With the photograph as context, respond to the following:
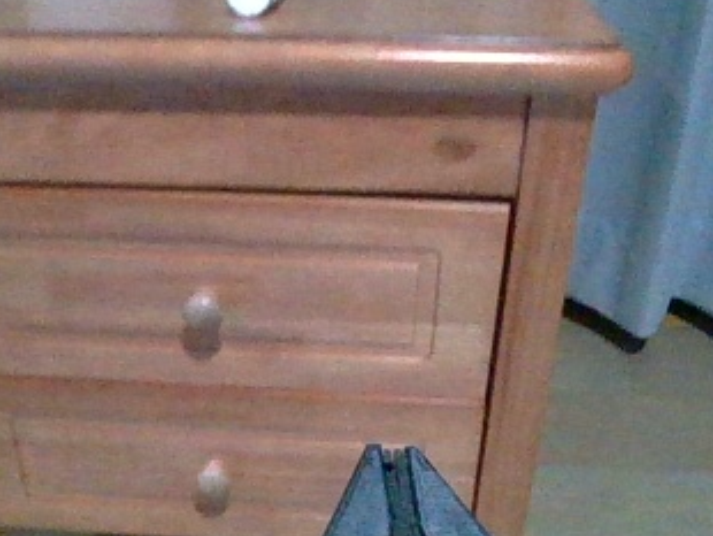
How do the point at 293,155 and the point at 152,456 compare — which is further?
the point at 152,456

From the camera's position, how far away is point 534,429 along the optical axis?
0.606 meters

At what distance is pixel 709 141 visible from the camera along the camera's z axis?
3.237 ft

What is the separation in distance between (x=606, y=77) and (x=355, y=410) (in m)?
0.267

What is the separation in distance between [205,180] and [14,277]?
147mm

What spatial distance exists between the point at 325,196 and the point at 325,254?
37 millimetres

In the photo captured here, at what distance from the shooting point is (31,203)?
54.9 cm

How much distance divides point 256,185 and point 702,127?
598 millimetres

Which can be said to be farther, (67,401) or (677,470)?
(677,470)

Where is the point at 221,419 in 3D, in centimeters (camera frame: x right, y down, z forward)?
(-9.2, 10.4, 62.3)

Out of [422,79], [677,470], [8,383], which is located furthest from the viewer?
[677,470]

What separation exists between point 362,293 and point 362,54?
154 millimetres

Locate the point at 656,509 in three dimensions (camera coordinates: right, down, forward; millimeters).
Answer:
(286, 231, 884)

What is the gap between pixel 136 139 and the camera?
52.5 centimetres

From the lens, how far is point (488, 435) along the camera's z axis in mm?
610

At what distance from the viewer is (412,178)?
1.735 feet

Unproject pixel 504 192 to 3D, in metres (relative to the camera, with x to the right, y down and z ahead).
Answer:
(0.084, -0.043, 0.531)

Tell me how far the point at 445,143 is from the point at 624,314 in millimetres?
649

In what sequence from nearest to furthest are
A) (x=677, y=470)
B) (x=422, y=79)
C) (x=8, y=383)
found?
(x=422, y=79) < (x=8, y=383) < (x=677, y=470)

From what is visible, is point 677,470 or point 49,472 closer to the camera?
point 49,472

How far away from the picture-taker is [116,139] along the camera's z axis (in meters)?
0.525

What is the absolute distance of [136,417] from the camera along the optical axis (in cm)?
62.6

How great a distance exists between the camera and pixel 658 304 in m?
1.060
